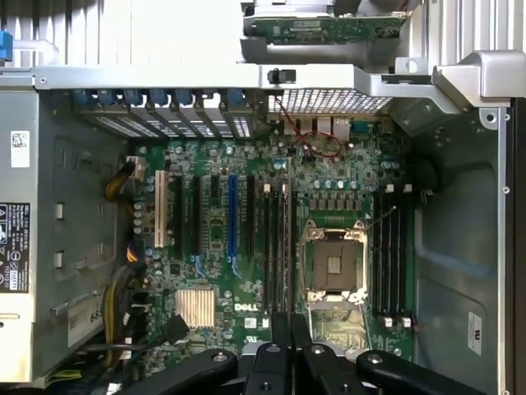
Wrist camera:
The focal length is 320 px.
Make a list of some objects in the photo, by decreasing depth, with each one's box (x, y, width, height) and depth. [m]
1. green circuit board: [134, 119, 279, 255]; 0.374 m
2. silver heatsink: [175, 289, 40, 40]; 0.367 m
3. blue plastic part: [227, 174, 14, 104]; 0.366 m
4. blue plastic part: [191, 255, 15, 23]; 0.359 m
5. green circuit board: [250, 12, 158, 32]; 0.333 m
6. black cable connector: [81, 315, 109, 37]; 0.323 m
7. blue plastic part: [123, 90, 20, 15]; 0.255 m
8. blue plastic part: [98, 90, 20, 15]; 0.255 m
9. blue plastic part: [150, 89, 18, 17]; 0.254 m
10. blue plastic part: [175, 89, 18, 16]; 0.254 m
11. blue plastic part: [72, 90, 23, 15]; 0.253 m
12. blue plastic part: [227, 89, 18, 16]; 0.252 m

